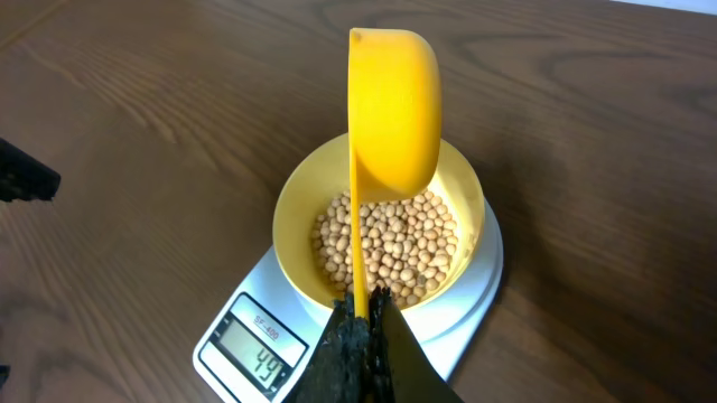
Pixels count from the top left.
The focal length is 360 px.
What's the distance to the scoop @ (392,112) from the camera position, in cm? Roughly 11.7 centimetres.
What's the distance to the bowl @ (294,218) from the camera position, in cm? Roughly 23.0 centimetres.
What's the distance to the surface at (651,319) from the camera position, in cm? Roughly 21.8 centimetres.
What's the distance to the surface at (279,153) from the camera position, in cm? Roughly 35.5 centimetres.
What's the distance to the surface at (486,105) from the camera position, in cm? Roughly 32.7 centimetres.
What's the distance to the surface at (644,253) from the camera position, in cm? Roughly 23.7 centimetres.
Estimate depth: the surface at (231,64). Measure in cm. Roughly 44.8 centimetres.
